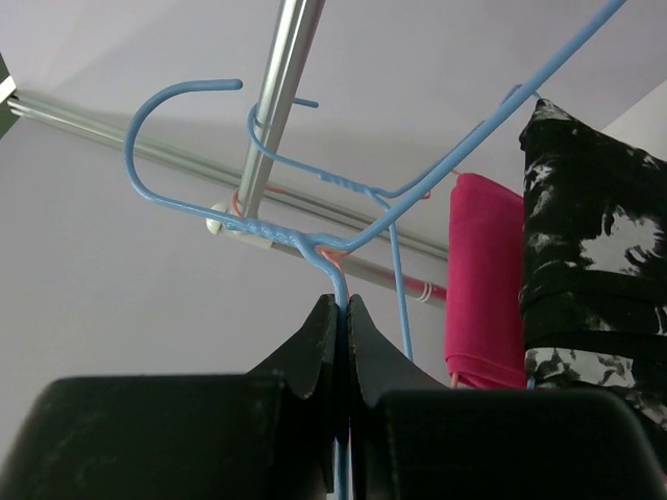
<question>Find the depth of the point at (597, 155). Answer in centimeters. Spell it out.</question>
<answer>Thirty-one centimetres</answer>
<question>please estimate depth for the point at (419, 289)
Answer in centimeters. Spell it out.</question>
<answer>Forty-three centimetres</answer>
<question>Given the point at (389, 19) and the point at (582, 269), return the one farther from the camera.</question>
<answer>The point at (389, 19)</answer>
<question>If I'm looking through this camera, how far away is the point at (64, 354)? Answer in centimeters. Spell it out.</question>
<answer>Sixty-two centimetres</answer>
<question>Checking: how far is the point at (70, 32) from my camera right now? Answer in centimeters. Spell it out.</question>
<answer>Sixty-two centimetres</answer>
